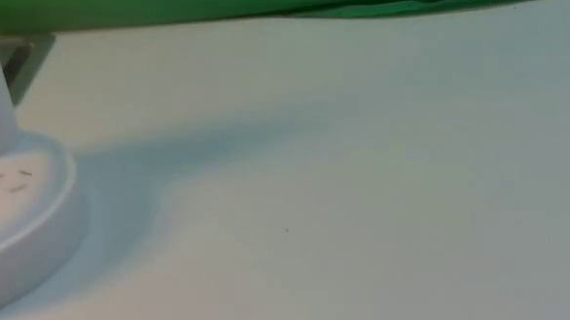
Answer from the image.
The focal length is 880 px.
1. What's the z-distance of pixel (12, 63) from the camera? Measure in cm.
62.9 centimetres, roughly.
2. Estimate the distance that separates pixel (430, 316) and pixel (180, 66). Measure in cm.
Roughly 30.7 centimetres.
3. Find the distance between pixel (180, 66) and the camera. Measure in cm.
Close to 60.5 centimetres.
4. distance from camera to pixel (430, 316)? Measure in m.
Roughly 0.356 metres from the viewpoint.
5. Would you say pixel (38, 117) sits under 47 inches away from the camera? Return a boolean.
True
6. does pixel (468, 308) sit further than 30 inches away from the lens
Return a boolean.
False
